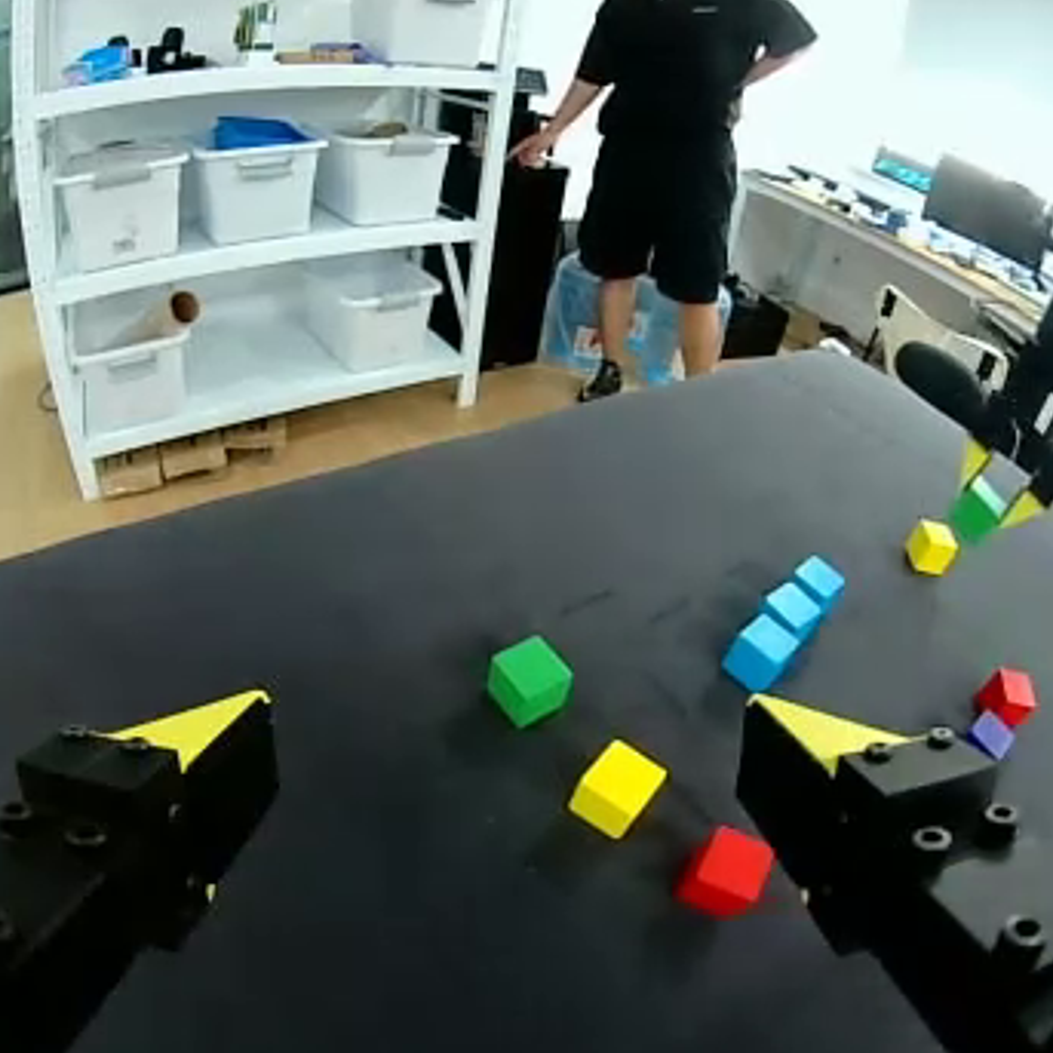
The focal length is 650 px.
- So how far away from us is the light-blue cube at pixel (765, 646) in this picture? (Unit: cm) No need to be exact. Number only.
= 33
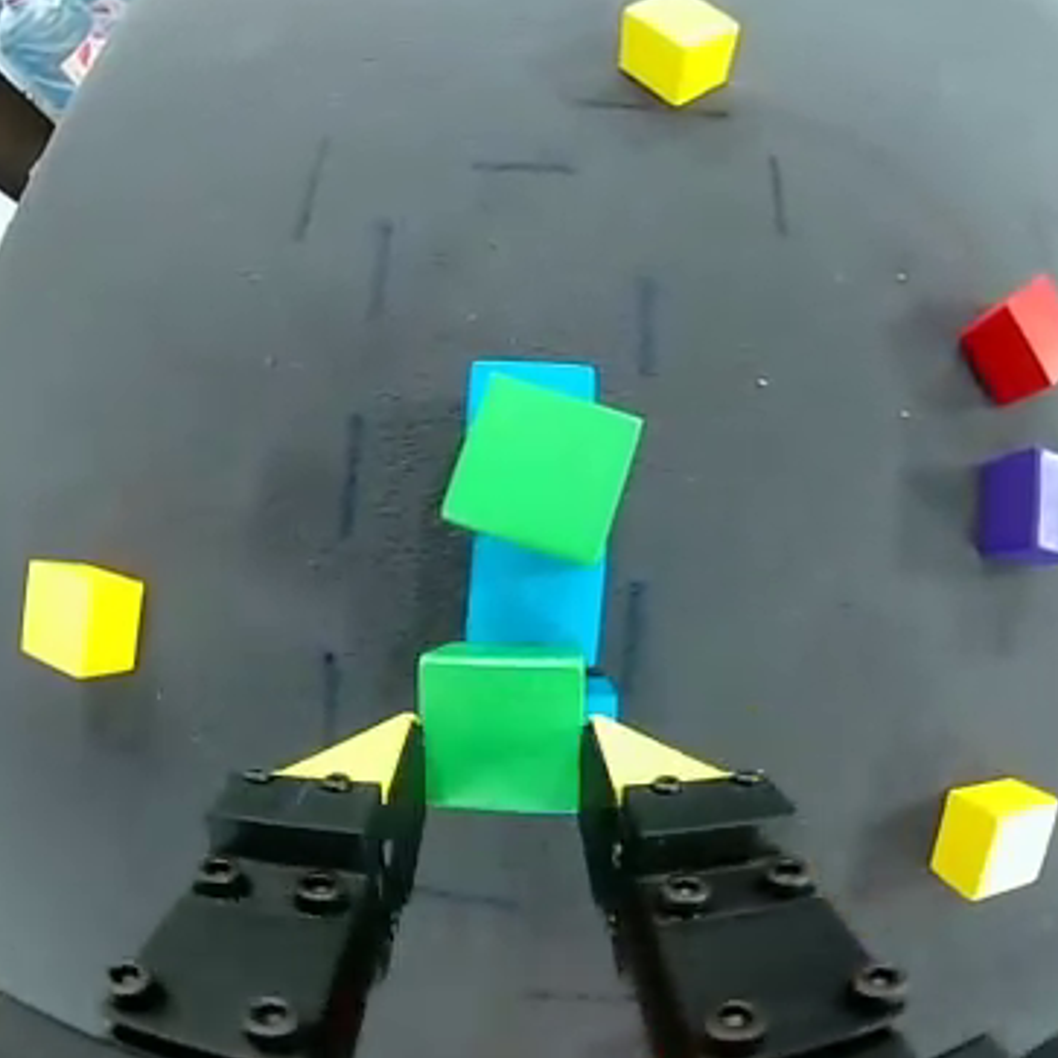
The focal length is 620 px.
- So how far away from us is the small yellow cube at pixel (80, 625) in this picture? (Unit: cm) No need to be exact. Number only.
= 15
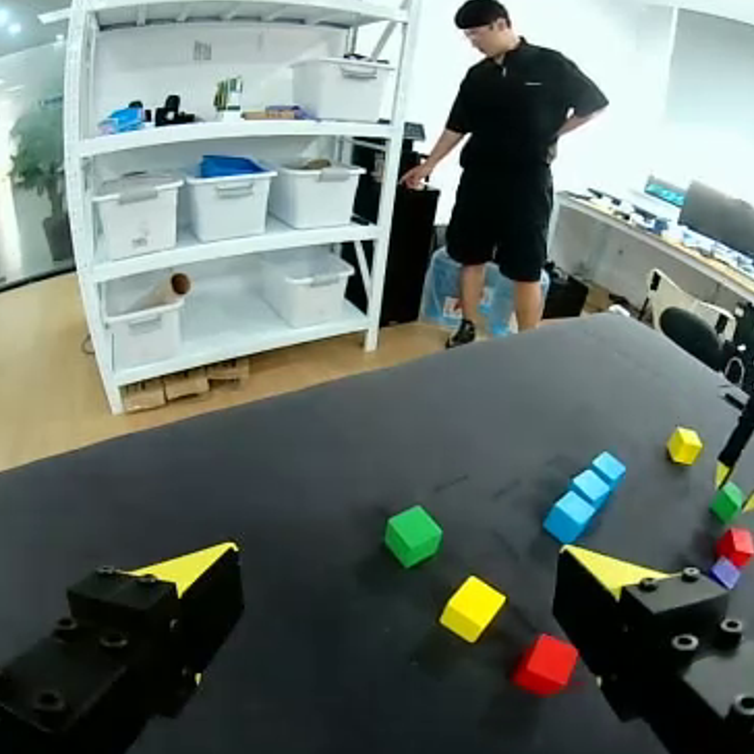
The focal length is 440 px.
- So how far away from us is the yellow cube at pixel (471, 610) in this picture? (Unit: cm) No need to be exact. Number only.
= 26
